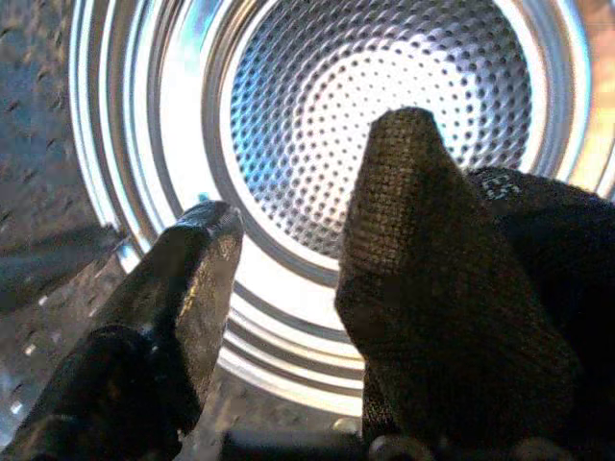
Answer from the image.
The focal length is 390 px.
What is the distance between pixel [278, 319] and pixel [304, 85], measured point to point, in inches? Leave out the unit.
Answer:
10.3
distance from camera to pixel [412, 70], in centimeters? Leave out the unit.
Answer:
39.6
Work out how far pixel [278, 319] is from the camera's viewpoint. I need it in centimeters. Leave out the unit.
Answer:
44.3
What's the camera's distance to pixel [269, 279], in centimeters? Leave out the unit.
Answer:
45.5
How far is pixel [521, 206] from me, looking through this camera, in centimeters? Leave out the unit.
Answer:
6.2
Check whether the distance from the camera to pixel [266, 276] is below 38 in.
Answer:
yep
